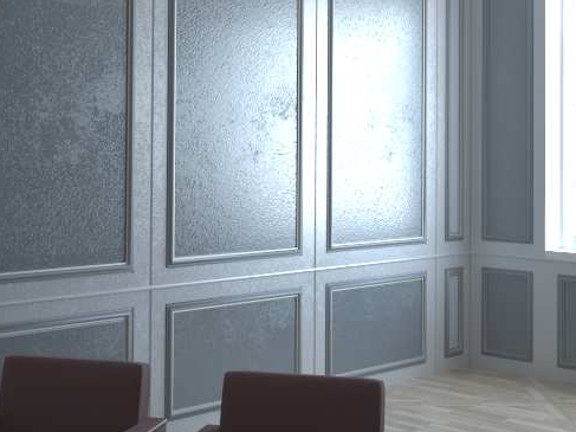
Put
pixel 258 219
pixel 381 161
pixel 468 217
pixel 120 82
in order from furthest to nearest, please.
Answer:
pixel 468 217 → pixel 381 161 → pixel 258 219 → pixel 120 82

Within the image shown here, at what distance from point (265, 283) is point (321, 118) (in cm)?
87

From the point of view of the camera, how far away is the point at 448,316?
6.04 m

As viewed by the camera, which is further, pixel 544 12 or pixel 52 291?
pixel 544 12

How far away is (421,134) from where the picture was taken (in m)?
5.82

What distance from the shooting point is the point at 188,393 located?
4.69 meters

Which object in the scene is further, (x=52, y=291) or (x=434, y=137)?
(x=434, y=137)

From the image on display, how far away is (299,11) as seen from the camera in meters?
5.07

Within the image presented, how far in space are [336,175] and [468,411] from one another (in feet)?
4.31

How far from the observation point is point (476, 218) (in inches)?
242

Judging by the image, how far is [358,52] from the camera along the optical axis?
5401 mm

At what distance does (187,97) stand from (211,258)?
73cm

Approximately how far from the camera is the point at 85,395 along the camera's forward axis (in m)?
3.09

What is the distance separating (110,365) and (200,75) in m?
1.88

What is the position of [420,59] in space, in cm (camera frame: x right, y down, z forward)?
(74, -87, 578)

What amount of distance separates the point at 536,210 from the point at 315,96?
1.53 meters

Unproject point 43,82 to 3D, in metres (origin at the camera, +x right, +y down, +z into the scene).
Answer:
(-0.96, -0.52, 4.07)

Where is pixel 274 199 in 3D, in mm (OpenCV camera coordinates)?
(-62, -80, 5015)

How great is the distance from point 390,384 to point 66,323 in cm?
213

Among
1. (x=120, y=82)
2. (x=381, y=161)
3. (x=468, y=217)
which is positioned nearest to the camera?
(x=120, y=82)

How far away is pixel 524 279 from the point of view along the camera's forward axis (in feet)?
19.5

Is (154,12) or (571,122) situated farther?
(571,122)

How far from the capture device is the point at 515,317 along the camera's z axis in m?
6.00
